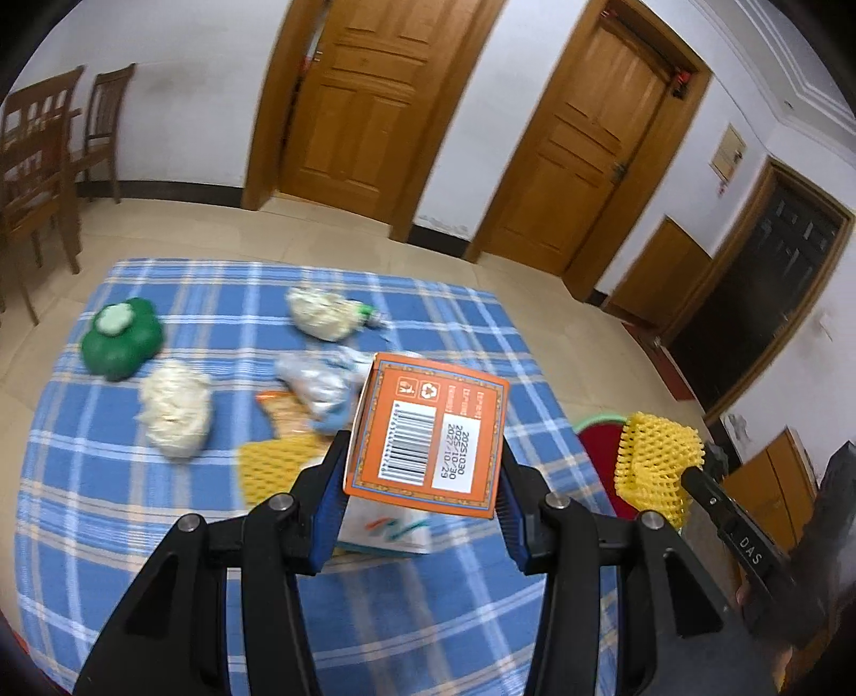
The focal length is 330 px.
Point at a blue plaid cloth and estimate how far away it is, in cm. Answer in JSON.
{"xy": [450, 619], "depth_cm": 17.0}
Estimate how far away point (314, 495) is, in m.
0.076
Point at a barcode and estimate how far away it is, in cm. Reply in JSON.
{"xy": [408, 433], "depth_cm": 9.2}
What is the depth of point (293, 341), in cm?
30.2
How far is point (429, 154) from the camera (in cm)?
143.5
